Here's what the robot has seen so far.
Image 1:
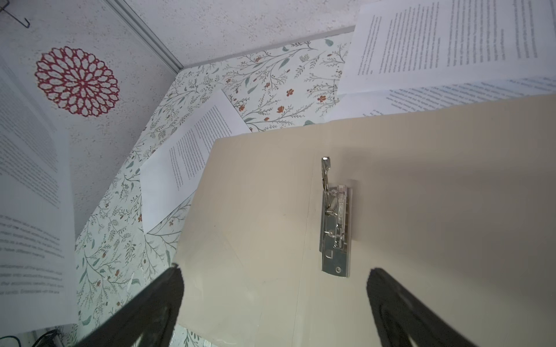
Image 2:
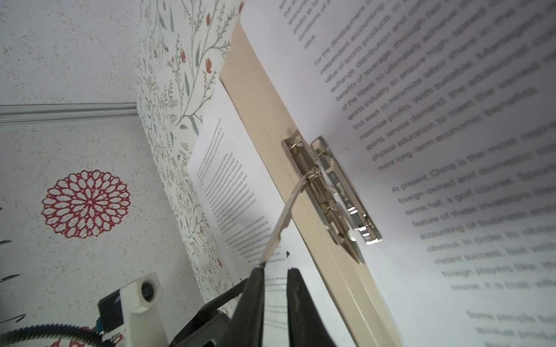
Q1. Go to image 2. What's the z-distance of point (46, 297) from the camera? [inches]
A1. 16.8

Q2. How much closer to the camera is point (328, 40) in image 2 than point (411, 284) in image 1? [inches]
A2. 2.9

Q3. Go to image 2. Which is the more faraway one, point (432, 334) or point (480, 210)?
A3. point (432, 334)

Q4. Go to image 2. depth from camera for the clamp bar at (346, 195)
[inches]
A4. 5.0

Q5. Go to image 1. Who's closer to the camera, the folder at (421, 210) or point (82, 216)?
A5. folder at (421, 210)

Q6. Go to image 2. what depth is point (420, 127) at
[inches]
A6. 3.7

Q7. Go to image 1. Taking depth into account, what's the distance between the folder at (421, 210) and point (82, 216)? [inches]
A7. 33.0

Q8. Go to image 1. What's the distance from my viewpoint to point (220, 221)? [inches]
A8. 12.8

